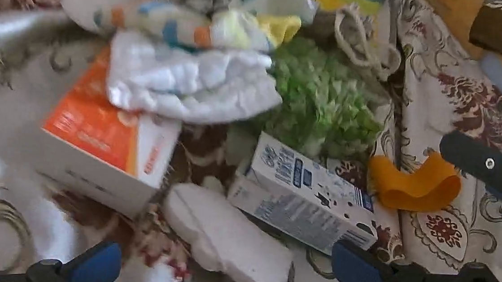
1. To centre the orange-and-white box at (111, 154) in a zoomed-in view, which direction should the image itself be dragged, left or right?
right
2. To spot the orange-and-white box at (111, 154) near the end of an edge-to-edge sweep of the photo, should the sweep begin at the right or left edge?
right
